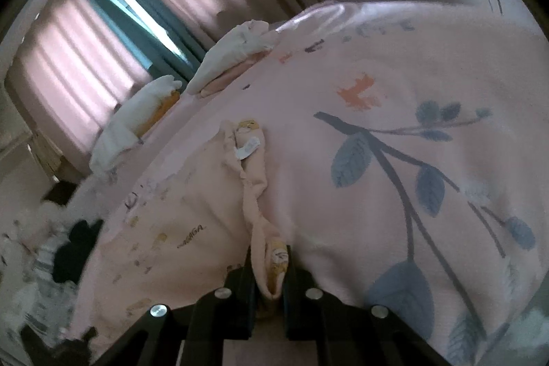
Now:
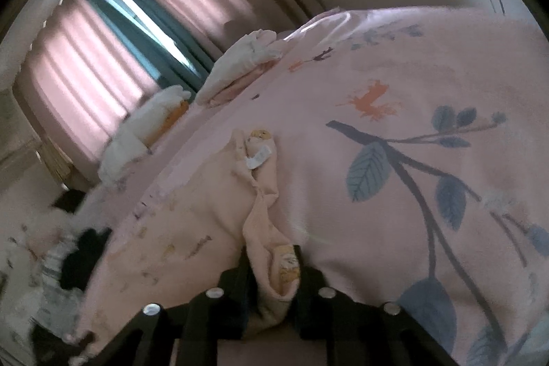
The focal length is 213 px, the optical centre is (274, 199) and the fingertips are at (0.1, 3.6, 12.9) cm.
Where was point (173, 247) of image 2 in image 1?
[165, 236]
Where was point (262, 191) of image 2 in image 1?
[251, 181]
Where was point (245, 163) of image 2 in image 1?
[234, 154]
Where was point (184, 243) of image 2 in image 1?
[176, 232]
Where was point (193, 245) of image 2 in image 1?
[186, 234]
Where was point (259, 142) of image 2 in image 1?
[247, 132]
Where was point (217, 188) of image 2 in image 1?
[208, 178]
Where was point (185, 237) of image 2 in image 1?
[177, 227]
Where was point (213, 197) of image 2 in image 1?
[204, 188]
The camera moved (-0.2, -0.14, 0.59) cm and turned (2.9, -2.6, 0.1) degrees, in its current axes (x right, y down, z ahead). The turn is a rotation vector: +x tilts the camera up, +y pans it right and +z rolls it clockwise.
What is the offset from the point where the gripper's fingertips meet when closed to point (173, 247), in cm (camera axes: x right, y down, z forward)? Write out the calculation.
Same point in image 1: (165, 236)
Lens distortion: too large to triangulate
Estimated depth ≈ 16.4 cm
Right of the camera ≈ -8.6 cm
Down from the camera ≈ 4.1 cm
From the fingertips = (right, down, depth) − fingertips = (-8.6, 4.1, 16.4) − (0.1, 3.6, 12.9) = (-8.7, 0.5, 3.5) cm
Between the fingers? no
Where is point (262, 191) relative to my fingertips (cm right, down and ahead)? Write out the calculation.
Same point in image 1: (251, 181)
Lens distortion: small
Corrected for the turn = (251, 181) rotated by (-2.9, 2.6, -0.1) degrees = (261, 192)
Shift in x = 261 − 262 = -1 px, too small to triangulate
Estimated depth ≈ 14.1 cm
Right of the camera = (x − centre x) × depth ÷ focal length = (262 − 274) × 14.1 ÷ 213 = -0.8 cm
Down from the camera = (y − centre y) × depth ÷ focal length = (191 − 199) × 14.1 ÷ 213 = -0.5 cm
From the fingertips = (right, down, depth) − fingertips = (-0.8, -0.5, 14.1) − (0.1, 3.6, 12.9) = (-0.9, -4.1, 1.2) cm
Between the fingers? no
